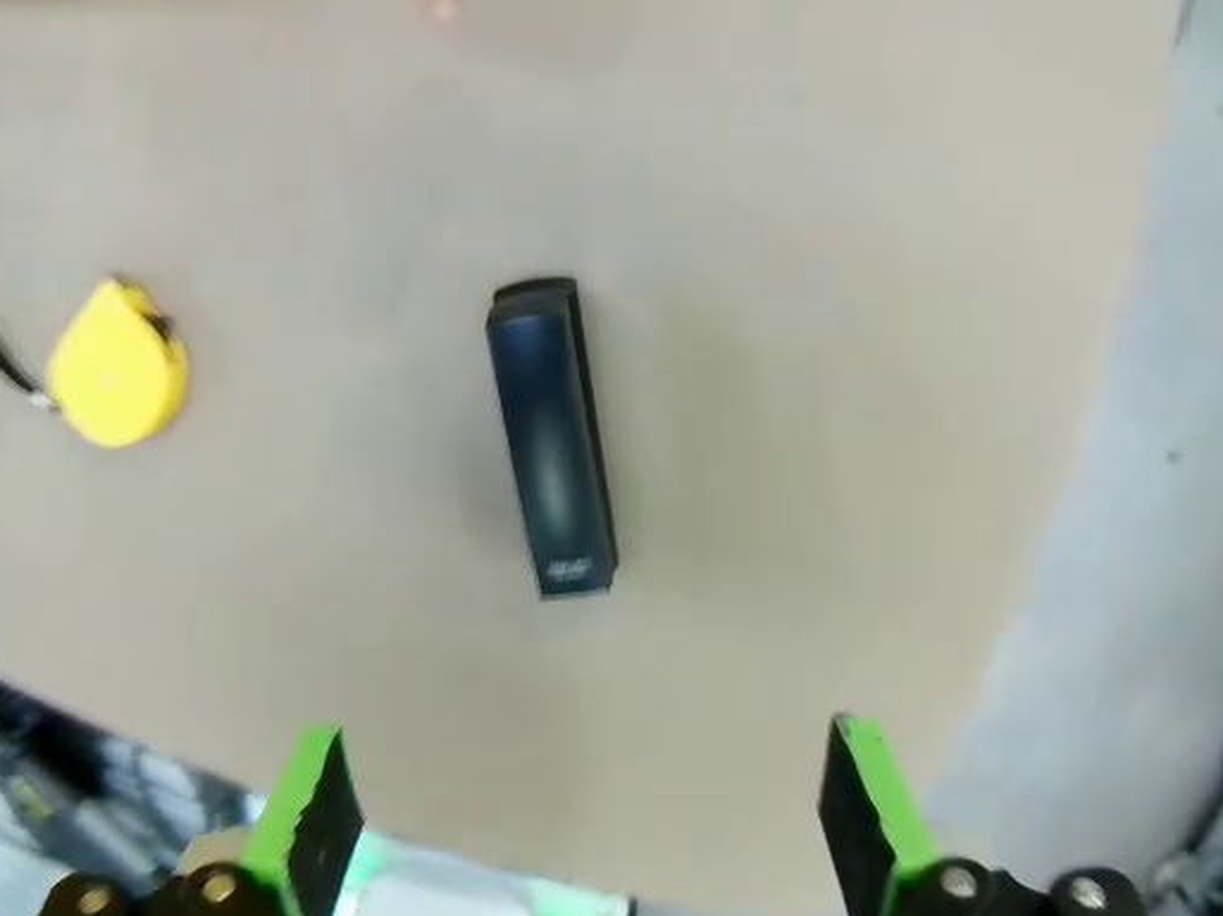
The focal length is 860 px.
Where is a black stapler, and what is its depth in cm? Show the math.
Location: (549, 440)
Edges: (508, 444), (597, 431)
Size in the image = sqrt((597 - 508)^2 + (444 - 431)^2) = 90 px
True size: about 3.1 cm
Distance = focal length * true size / size in the image = 860 * 3.1 / 90 = 29.6 cm
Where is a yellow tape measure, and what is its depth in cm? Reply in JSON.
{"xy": [113, 363], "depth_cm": 32.6}
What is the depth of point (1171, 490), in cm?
123.1
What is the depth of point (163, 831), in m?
0.572
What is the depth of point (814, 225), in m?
0.321
